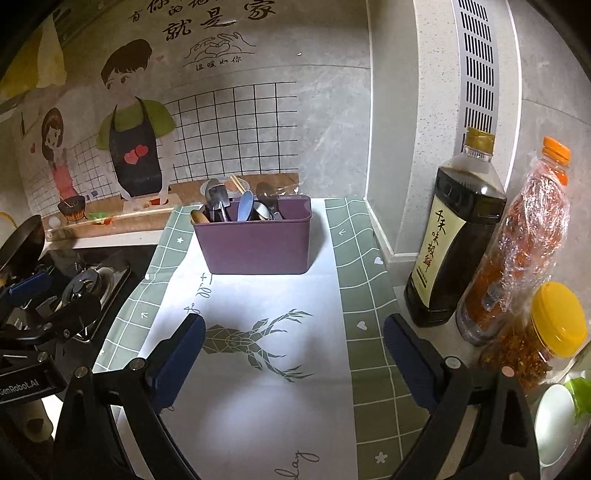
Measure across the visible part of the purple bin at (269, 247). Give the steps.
True size: about 17.8 cm
Edges: (196, 236), (309, 234)
Size in the image = sqrt((309 - 196)^2 + (236 - 234)^2) = 113 px
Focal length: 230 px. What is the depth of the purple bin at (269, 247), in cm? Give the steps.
Depth = focal length * true size / size in the image = 230 * 17.8 / 113 = 36.2 cm
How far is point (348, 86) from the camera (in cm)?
33.6
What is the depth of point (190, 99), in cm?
34.7
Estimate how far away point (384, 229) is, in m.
0.371
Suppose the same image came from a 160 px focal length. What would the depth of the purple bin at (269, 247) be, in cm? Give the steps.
Depth = focal length * true size / size in the image = 160 * 17.8 / 113 = 25.2 cm
